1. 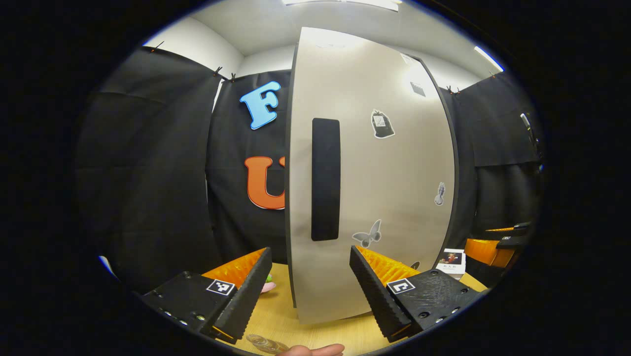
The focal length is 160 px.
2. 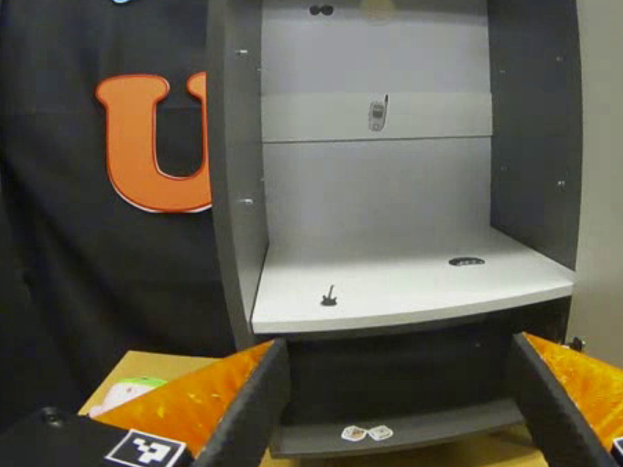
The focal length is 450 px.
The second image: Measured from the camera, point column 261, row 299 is forty-three centimetres away.
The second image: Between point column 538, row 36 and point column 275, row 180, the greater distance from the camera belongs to point column 275, row 180.
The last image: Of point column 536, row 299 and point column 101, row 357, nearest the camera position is point column 536, row 299.
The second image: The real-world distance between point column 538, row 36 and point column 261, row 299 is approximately forty-six centimetres.
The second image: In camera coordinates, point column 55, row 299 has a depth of eighty-eight centimetres.
